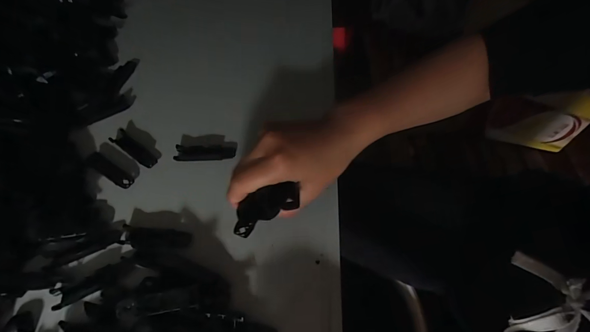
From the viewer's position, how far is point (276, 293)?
0.948 feet

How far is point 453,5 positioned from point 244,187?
784 mm

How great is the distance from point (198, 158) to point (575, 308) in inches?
14.89

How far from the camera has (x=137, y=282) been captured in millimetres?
292

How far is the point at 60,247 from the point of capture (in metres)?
0.303

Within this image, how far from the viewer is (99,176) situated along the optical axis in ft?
1.164

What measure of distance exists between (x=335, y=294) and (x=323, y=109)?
0.853ft

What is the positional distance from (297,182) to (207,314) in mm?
124

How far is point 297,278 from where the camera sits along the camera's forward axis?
29.8 centimetres

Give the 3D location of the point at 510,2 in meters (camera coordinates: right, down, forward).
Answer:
(0.453, -0.344, 0.698)

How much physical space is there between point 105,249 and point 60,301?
5.2cm

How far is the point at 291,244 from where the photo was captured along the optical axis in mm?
312

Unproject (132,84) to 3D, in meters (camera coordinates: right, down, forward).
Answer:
(-0.212, -0.107, 0.433)

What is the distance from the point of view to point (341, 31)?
122.8 cm

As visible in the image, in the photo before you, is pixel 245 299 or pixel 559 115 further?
pixel 559 115

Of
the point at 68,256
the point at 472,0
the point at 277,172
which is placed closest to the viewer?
the point at 277,172

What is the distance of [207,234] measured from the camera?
320 millimetres

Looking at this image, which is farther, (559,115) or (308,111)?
(559,115)

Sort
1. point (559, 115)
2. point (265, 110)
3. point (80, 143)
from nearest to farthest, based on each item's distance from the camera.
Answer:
point (80, 143) < point (265, 110) < point (559, 115)

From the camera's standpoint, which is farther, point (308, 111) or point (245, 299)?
point (308, 111)

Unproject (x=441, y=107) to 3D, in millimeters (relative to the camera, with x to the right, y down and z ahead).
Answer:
(148, -59, 334)

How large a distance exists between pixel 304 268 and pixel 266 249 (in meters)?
0.039

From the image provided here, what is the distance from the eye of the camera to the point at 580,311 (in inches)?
11.18
